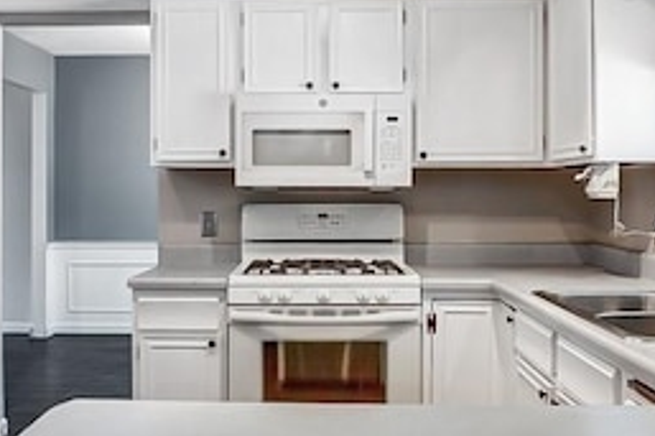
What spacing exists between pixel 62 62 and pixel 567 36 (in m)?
4.81

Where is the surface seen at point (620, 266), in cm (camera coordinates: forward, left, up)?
(329, -128, -21)

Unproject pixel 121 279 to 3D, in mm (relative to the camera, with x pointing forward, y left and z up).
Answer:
(6360, 1759, -512)

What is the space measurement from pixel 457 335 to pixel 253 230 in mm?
1126

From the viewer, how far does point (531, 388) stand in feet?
8.61

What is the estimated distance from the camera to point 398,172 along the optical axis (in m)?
3.32

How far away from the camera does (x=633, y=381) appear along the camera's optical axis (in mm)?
1779

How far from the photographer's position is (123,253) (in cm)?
633

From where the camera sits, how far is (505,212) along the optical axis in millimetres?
3679

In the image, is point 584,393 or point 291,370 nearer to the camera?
point 584,393

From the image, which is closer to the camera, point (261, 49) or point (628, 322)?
point (628, 322)

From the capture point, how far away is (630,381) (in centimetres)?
180

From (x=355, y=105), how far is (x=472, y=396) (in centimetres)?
132

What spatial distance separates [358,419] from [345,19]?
8.36 feet

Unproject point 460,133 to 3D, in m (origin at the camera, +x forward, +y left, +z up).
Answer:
(3.38, -0.60, 0.39)

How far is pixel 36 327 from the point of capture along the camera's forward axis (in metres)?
6.27

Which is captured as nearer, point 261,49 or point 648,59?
point 648,59

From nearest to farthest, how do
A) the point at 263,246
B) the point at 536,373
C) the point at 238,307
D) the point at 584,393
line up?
the point at 584,393
the point at 536,373
the point at 238,307
the point at 263,246

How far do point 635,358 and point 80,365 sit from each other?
4.43 meters

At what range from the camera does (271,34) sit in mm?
3345

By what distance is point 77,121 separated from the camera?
6.51 meters

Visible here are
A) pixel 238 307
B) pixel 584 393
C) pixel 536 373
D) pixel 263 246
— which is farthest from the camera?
pixel 263 246

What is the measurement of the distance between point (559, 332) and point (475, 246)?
138 cm
